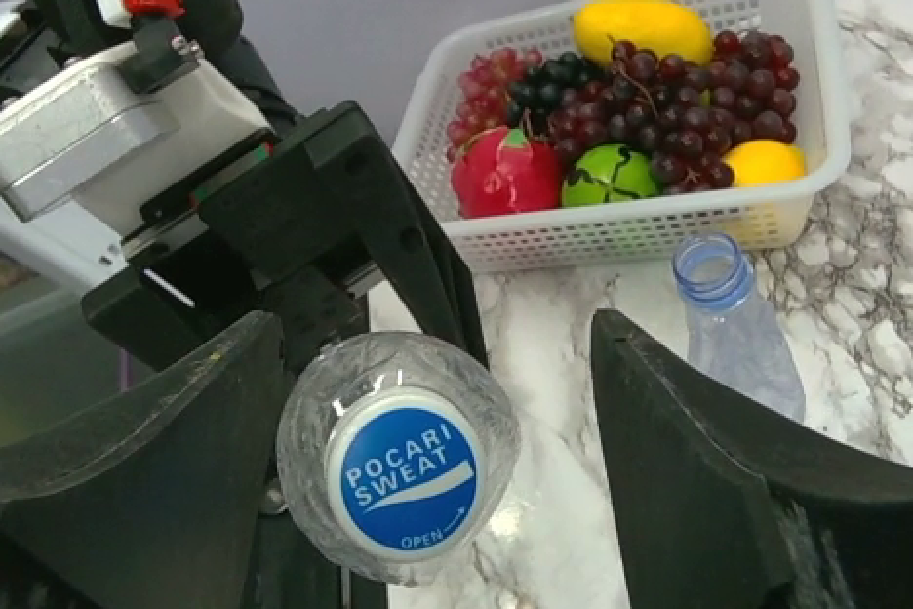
Q1. In a depth map where nearer surfaces are rendered brighter, which of the slim bottle at (740, 348) or the blue cap at (406, 487) would appear brighter?
A1. the blue cap

Q2. A person faces the camera. To push the slim bottle at (740, 348) toward the blue cap at (406, 487), which way should they slide it, their right or left?
A2. right

Q3. Told to pick the object farther right in the photo, which should the robot choose: the slim bottle at (740, 348) or the blue cap at (406, 487)?
A3. the slim bottle

